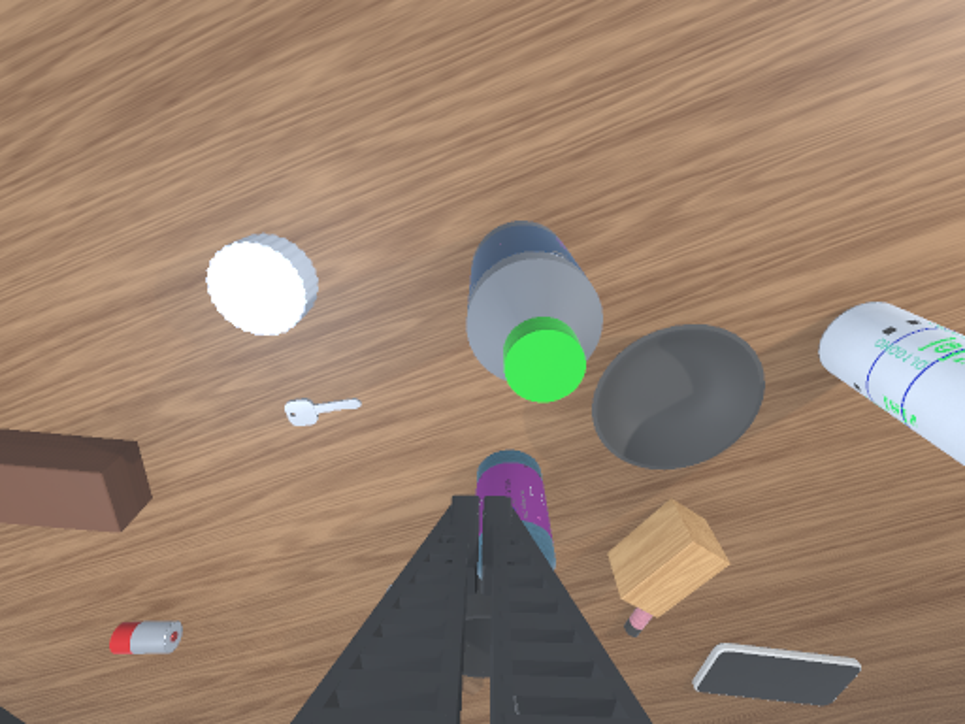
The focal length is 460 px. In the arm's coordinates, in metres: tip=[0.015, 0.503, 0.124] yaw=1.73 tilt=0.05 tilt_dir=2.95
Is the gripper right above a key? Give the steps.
Key: at (313, 410)
Spot straight below the gripper: (482, 335)
Error right in the image ≈ -0.119 m
Error up in the image ≈ -0.103 m
Image right, in the arm's axes = (cos(yaw), sin(yaw)) = (cos(1.73), sin(1.73)) = (-0.159, 0.987)
Image up, in the arm's axes = (-sin(yaw), cos(yaw)) = (-0.987, -0.159)
Move = error right * image right + error up * image up = -0.119 * (-0.159, 0.987) + (-0.103) * (-0.987, -0.159) = (0.121, -0.101) m
Goal = tip + move = (0.015, 0.503) + (0.121, -0.101) = (0.136, 0.402) m
Length of the move = sqrt(0.121^2 + (-0.101)^2) = 0.158 m
Lined up (within 0.02 m)? 0.158 >= 0.02, so no
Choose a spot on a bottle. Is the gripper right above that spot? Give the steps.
Bottle: at (532, 312)
Spot straight below the gripper: (482, 335)
Error right in the image ≈ 0.019 m
Error up in the image ≈ 0.015 m
Image right, in the arm's axes = (cos(yaw), sin(yaw)) = (cos(1.73), sin(1.73)) = (-0.159, 0.987)
Image up, in the arm's axes = (-sin(yaw), cos(yaw)) = (-0.987, -0.159)
Move = error right * image right + error up * image up = 0.019 * (-0.159, 0.987) + 0.015 * (-0.987, -0.159) = (-0.018, 0.016) m
Goal = tip + move = (0.015, 0.503) + (-0.018, 0.016) = (-0.003, 0.519) m
Length of the move = sqrt((-0.018)^2 + 0.016^2) = 0.024 m
Lined up (within 0.02 m)? 0.024 >= 0.02, so no
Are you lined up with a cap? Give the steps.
Cap: at (262, 283)
Spot straight below the gripper: (482, 335)
Error right in the image ≈ -0.127 m
Error up in the image ≈ -0.005 m, ignoring height (the point only appears above the landing spot because of the viewpoint)
Image right, in the arm's axes = (cos(yaw), sin(yaw)) = (cos(1.73), sin(1.73)) = (-0.159, 0.987)
Image up, in the arm's axes = (-sin(yaw), cos(yaw)) = (-0.987, -0.159)
Move = error right * image right + error up * image up = -0.127 * (-0.159, 0.987) + (-0.005) * (-0.987, -0.159) = (0.025, -0.125) m
Goal = tip + move = (0.015, 0.503) + (0.025, -0.125) = (0.040, 0.378) m
Length of the move = sqrt(0.025^2 + (-0.125)^2) = 0.127 m
Lined up (within 0.02 m)? 0.127 >= 0.02, so no
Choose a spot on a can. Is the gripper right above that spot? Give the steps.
Can: at (903, 368)
Spot straight below the gripper: (482, 335)
Error right in the image ≈ 0.223 m
Error up in the image ≈ -0.030 m
Image right, in the arm's axes = (cos(yaw), sin(yaw)) = (cos(1.73), sin(1.73)) = (-0.159, 0.987)
Image up, in the arm's axes = (-sin(yaw), cos(yaw)) = (-0.987, -0.159)
Move = error right * image right + error up * image up = 0.223 * (-0.159, 0.987) + (-0.030) * (-0.987, -0.159) = (-0.006, 0.225) m
Goal = tip + move = (0.015, 0.503) + (-0.006, 0.225) = (0.009, 0.728) m
Length of the move = sqrt((-0.006)^2 + 0.225^2) = 0.225 m
Lined up (within 0.02 m)? 0.225 >= 0.02, so no
